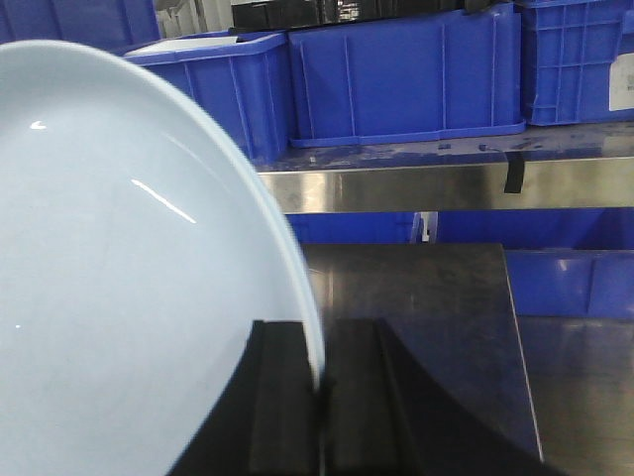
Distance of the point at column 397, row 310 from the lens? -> approximately 20.1 in
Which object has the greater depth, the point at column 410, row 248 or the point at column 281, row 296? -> the point at column 410, row 248
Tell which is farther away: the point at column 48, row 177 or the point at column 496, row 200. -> the point at column 496, row 200
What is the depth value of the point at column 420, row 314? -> approximately 19.6 in
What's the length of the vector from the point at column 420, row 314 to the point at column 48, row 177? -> approximately 15.8 in
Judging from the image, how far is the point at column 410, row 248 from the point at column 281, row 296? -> approximately 20.2 in
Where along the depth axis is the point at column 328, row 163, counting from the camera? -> approximately 26.3 in
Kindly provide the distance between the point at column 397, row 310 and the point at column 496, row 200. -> approximately 7.4 in
